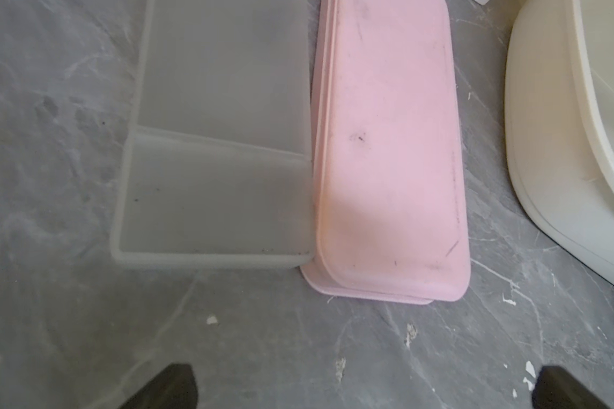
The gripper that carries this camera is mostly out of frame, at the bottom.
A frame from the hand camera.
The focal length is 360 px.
How far must the end effector travel sideways and vertically to aim directly at the pink case at pixel (389, 121)?
Right by 0.016 m and up by 0.030 m
Approach-axis distance from fingertips to the pink case at pixel (389, 121), please.
0.119 m
